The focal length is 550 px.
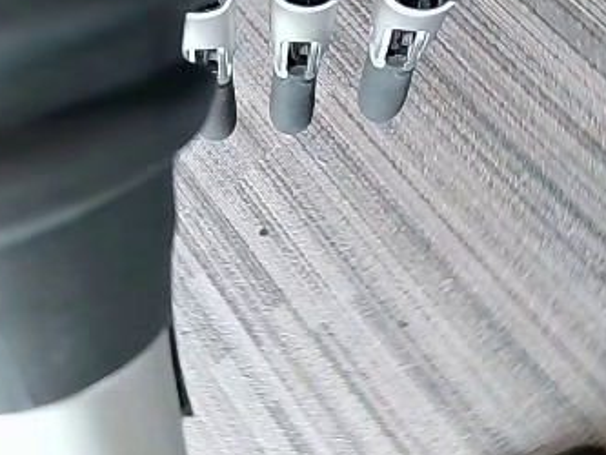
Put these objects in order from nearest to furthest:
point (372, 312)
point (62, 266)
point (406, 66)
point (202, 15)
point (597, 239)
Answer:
point (62, 266)
point (202, 15)
point (406, 66)
point (597, 239)
point (372, 312)

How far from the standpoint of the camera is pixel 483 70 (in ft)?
1.87

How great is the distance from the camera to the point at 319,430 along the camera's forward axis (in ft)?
2.18

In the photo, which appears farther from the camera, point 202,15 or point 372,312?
point 372,312

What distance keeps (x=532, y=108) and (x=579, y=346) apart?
0.23 metres

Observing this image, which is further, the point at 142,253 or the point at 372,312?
the point at 372,312

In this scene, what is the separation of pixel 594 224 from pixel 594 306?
7.7 centimetres

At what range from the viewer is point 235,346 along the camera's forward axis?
2.273ft

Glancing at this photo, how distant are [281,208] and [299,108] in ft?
1.55

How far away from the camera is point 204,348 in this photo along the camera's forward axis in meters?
0.71

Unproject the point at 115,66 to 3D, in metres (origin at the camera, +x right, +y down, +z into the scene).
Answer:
(-0.019, -0.016, 0.053)

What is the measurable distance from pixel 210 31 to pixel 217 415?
65.3cm

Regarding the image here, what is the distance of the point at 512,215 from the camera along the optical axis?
1.887 feet

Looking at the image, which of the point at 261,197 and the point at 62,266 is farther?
the point at 261,197

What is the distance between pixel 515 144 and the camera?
22.38 inches

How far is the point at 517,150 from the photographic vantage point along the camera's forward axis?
0.57 m

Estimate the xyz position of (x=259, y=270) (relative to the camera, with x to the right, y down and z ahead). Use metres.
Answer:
(-0.053, 0.051, 0.671)

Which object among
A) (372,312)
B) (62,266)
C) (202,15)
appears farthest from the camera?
(372,312)

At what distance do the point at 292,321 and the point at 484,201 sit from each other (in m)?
0.25

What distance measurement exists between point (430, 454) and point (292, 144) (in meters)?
0.36

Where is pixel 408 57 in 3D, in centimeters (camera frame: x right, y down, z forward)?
(3.0, -4.9, 15.7)

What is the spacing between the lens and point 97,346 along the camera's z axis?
2.47 inches

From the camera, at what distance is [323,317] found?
650 mm
